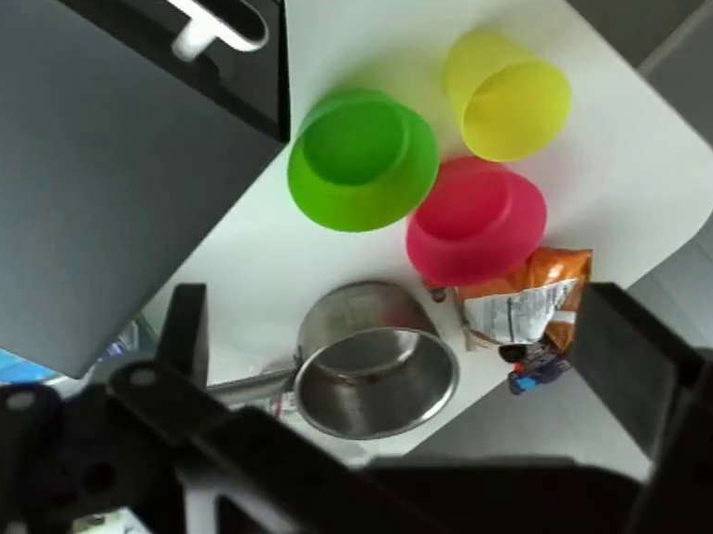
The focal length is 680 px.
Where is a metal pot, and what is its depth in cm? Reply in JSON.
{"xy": [376, 363], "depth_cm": 71.1}
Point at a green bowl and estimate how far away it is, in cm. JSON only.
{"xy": [363, 160], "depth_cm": 57.8}
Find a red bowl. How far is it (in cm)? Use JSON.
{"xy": [475, 220], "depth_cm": 61.2}
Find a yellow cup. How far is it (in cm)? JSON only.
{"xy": [515, 107], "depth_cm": 52.4}
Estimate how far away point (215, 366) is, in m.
0.711
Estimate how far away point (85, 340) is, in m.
0.407
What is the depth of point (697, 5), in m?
1.290
